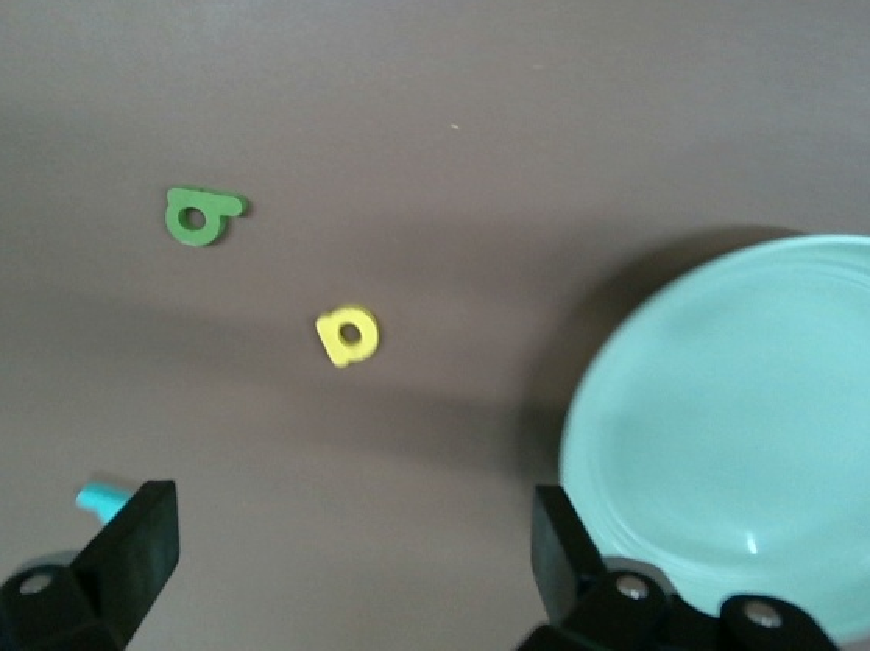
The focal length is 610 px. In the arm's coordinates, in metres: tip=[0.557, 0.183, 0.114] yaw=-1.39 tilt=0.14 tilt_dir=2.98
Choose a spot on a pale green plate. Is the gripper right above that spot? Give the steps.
Pale green plate: pixel (727, 463)
Spot straight below the gripper: (385, 346)
Offset right in the image ≈ 0.160 m
Offset up in the image ≈ -0.057 m
Image right, in the arm's axes = (cos(yaw), sin(yaw)) = (cos(-1.39), sin(-1.39)) = (0.180, -0.984)
Image up, in the arm's axes = (-sin(yaw), cos(yaw)) = (0.984, 0.180)
Move = offset right * image right + offset up * image up = 0.160 * (0.180, -0.984) + (-0.057) * (0.984, 0.180) = (-0.027, -0.168) m
New position = tip + move = (0.557, 0.183) + (-0.027, -0.168) = (0.530, 0.015) m
Length of the move = sqrt((-0.027)^2 + (-0.168)^2) = 0.170 m
Lined up (within 0.02 m)? 0.170 >= 0.02, so no
